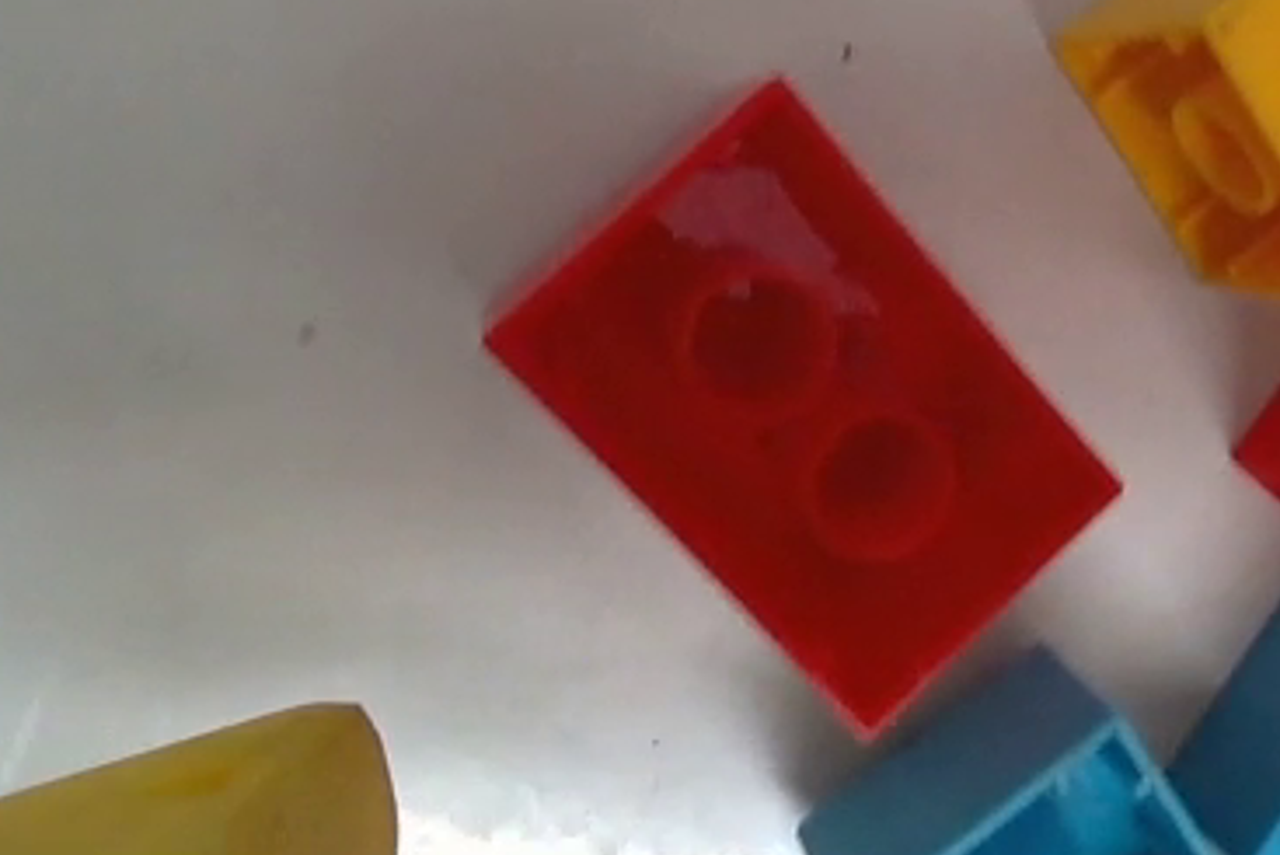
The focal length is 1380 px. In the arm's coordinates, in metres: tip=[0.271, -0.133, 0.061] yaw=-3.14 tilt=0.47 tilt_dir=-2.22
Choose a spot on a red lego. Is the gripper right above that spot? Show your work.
Red lego: pixel (800, 441)
Where the gripper would land: (783, 655)
Gap right in the picture ≈ 0.001 m
Gap up in the picture ≈ 0.018 m
Picture right, in the arm's axes = (cos(yaw), sin(yaw)) = (cos(-3.14), sin(-3.14)) = (-1.000, -0.002)
Picture up, in the arm's axes = (-sin(yaw), cos(yaw)) = (0.002, -1.000)
Move = gap right * picture right + gap up * picture up = 0.001 * (-1.000, -0.002) + 0.018 * (0.002, -1.000) = (-0.001, -0.018) m
New position = tip + move = (0.271, -0.133) + (-0.001, -0.018) = (0.270, -0.151) m
Length of the move = sqrt((-0.001)^2 + (-0.018)^2) = 0.018 m
Lined up (within 0.02 m)? 0.018 < 0.02, so yes
